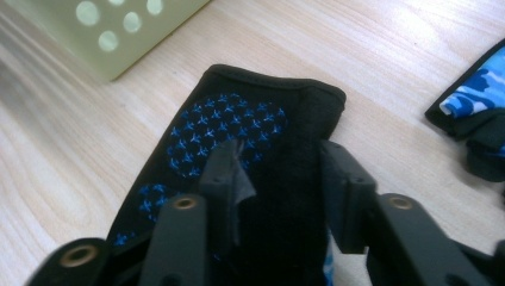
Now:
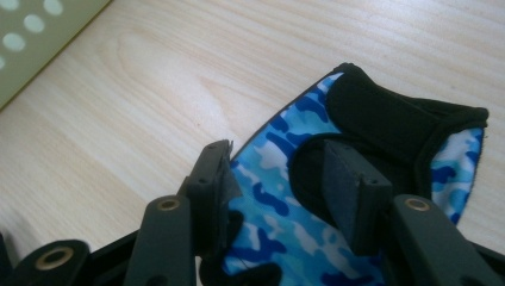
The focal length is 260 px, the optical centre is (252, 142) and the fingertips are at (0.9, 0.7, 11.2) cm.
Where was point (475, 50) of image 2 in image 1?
out of view
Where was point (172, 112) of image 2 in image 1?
[383, 31]
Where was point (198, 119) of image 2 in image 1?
[413, 39]
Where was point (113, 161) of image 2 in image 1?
[330, 67]
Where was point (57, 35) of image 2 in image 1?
out of view
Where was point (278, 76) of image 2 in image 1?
[492, 9]
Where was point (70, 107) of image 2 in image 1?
[271, 18]
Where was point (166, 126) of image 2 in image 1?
[380, 42]
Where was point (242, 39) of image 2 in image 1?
out of view
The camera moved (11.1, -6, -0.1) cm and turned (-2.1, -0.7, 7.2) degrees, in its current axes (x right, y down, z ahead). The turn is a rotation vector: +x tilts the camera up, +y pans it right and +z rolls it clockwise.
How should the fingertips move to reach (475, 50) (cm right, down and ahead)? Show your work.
Match in image 1: out of view, so can't triangulate
Depth by eye ≈ 13.1 cm
Right of the camera ≈ 11.4 cm
Down from the camera ≈ -4.7 cm
From the fingertips = (right, down, depth) - fingertips = (11.4, -4.7, 13.1) - (0.9, 0.7, 11.2) = (10.5, -5.4, 1.9) cm
If I closed now, would that point be between the fingertips? no
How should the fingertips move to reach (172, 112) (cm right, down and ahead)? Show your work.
Match in image 1: (383, 31)
Lens distortion: small
With the camera's turn undone = (383, 31) rotated by (2.1, 0.7, -7.2) degrees = (373, 3)
Parallax in x = 373 - 172 = 201 px
Pixels from centre = 373 - 252 = 121 px
Depth = (focal length · move right - pixels from centre · move ahead) / parallax = (260 · 11.1 - 121 · (-0.1)) / 201 = (2886 - (-12.1)) / 201 = 2898.1 / 201 = 14.4 cm
Right of the camera = (x - centre x) · depth / focal length = (172 - 252) · 14.4 / 260 = -4.4 cm
Down from the camera = (y - centre y) · depth / focal length = (112 - 142) · 14.4 / 260 = -1.7 cm
From the fingertips = (right, down, depth) - fingertips = (-4.4, -1.7, 14.4) - (0.9, 0.7, 11.2) = (-5.3, -2.4, 3.2) cm
If I closed now, would that point be between the fingertips? no
